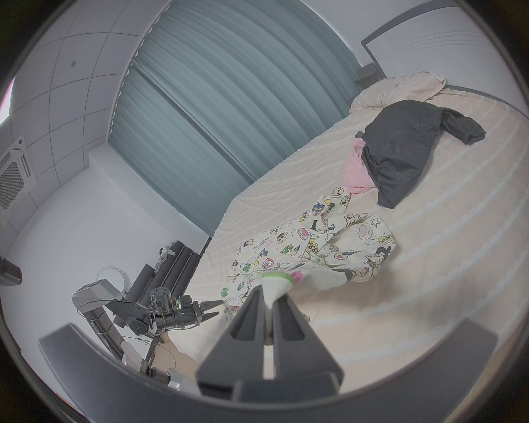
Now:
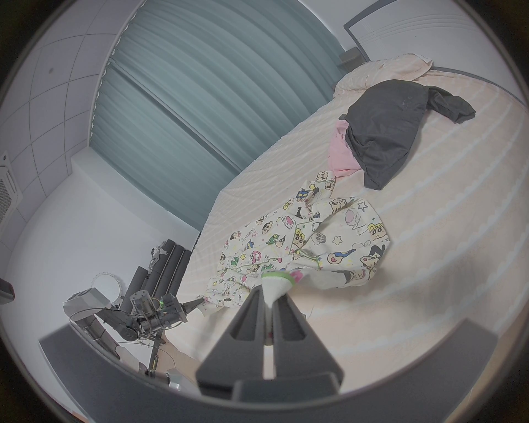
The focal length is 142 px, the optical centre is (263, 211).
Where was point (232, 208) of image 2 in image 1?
[246, 216]
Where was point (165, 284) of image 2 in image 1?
[170, 284]
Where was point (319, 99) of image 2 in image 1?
[335, 113]
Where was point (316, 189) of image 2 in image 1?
[332, 204]
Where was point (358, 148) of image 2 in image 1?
[374, 167]
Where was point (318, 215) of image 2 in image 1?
[333, 227]
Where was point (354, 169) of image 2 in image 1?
[369, 187]
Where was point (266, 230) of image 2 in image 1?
[280, 240]
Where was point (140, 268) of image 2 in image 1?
[147, 266]
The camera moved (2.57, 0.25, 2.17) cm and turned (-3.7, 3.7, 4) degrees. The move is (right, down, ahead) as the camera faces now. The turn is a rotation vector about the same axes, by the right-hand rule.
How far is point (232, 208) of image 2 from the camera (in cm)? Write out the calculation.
In image 1: (246, 216)
Lens distortion: small
Without the rotation = (246, 216) rotated by (3.7, -3.7, -4) degrees = (237, 208)
Shift in x = 237 - 232 = 5 px, too small to triangulate
Depth: about 93.0 cm
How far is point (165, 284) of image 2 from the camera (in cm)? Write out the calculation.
In image 1: (170, 284)
Lens distortion: too large to triangulate
Depth: about 175.3 cm
